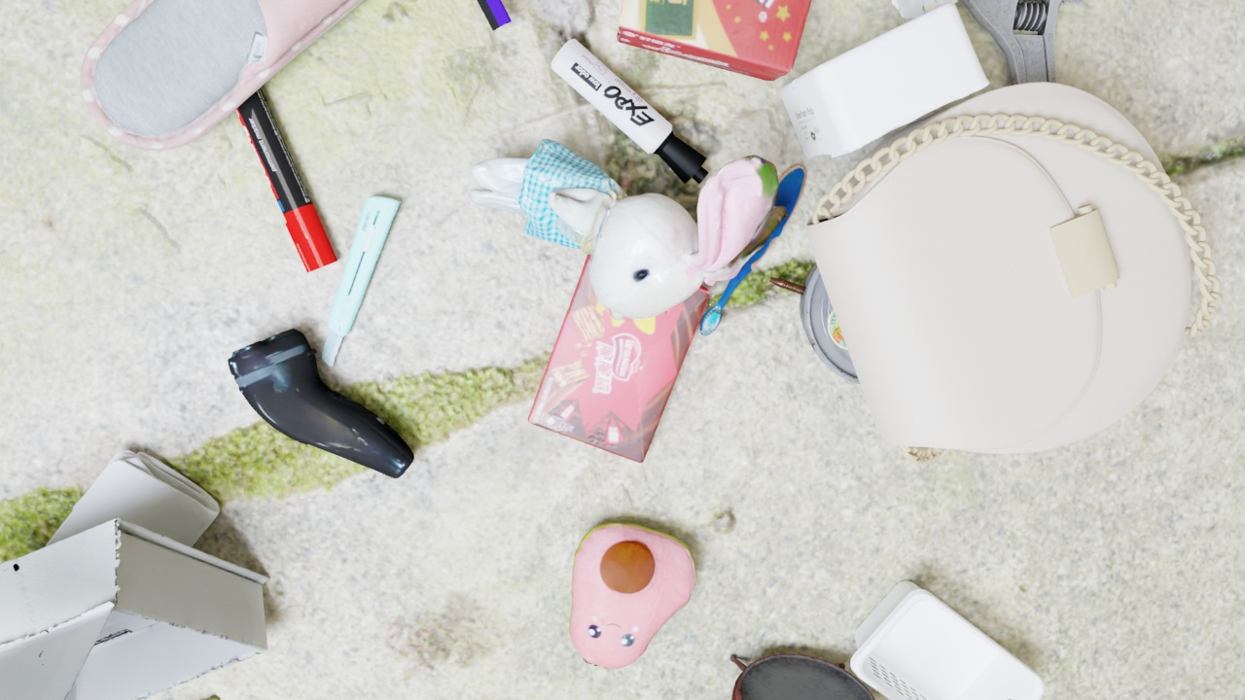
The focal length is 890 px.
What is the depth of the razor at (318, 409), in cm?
62.0
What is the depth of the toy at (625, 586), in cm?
65.1
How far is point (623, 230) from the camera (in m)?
0.509
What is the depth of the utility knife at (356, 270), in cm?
62.1
